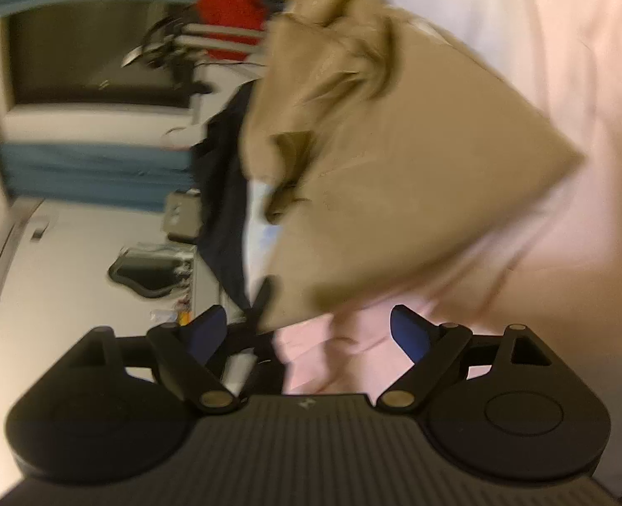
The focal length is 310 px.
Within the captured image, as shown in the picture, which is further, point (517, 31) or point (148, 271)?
point (148, 271)

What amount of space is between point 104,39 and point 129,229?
1.240m

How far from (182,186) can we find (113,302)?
0.851m

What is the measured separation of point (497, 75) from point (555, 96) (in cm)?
4.1

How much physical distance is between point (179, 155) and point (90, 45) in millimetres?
963

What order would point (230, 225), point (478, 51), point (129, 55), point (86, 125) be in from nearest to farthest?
point (478, 51), point (230, 225), point (129, 55), point (86, 125)

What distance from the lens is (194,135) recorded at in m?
1.716

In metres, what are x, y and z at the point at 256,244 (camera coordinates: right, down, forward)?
(-0.100, -0.016, 0.565)

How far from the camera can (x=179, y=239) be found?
1.335 meters

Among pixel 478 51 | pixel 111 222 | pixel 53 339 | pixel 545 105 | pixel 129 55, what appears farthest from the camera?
pixel 111 222

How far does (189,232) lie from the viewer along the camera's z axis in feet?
4.481

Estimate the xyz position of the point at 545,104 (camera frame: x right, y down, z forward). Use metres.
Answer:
(0.105, -0.064, 0.096)

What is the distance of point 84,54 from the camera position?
46.33 inches

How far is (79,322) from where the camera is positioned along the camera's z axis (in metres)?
1.326

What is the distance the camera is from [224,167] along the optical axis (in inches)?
24.76

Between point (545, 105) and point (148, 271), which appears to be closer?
point (545, 105)

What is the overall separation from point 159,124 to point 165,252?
0.793 metres

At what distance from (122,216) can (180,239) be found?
86.3 centimetres

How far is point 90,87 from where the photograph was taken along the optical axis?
1.362 meters

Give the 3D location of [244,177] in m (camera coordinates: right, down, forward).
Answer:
(-0.144, -0.163, 0.646)

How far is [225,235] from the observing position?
0.651 meters

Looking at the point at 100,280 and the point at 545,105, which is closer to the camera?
the point at 545,105

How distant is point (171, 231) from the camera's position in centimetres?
132.8
